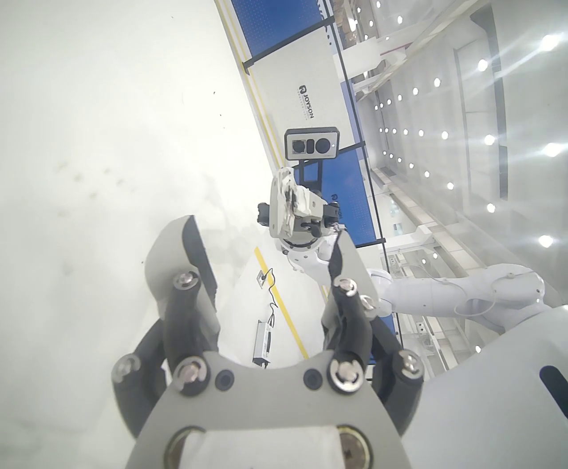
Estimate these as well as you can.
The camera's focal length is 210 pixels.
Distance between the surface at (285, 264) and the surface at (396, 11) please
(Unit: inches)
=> approx. 225.3 in
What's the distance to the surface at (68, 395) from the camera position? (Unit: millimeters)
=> approx. 133 mm
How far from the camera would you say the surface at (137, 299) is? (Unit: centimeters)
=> approx. 19.6 cm
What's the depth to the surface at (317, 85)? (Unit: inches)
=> approx. 94.2 in
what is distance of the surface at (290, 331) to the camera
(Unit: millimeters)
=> approx. 2095 mm
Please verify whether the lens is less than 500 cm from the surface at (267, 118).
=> yep
